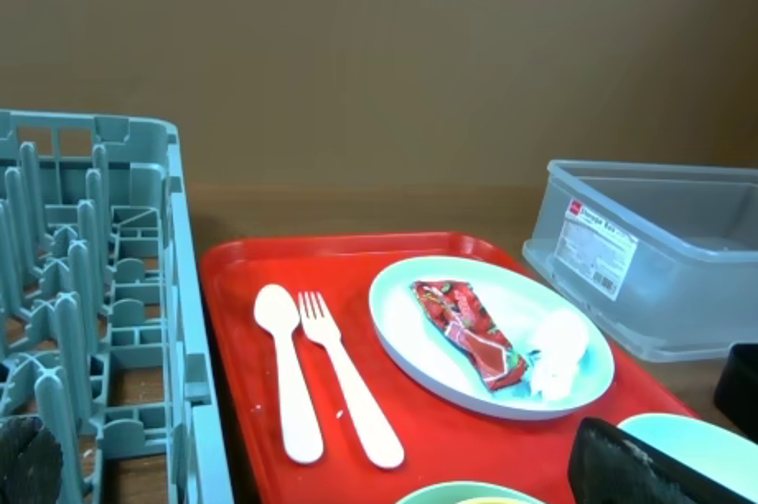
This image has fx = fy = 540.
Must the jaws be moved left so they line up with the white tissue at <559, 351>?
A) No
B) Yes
A)
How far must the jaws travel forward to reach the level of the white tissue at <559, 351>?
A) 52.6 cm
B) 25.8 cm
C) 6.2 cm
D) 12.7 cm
B)
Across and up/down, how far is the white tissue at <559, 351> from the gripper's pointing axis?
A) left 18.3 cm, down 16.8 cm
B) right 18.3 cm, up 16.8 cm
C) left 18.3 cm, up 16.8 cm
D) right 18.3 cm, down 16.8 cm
D)
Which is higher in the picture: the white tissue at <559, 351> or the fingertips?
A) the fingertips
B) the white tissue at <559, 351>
B)
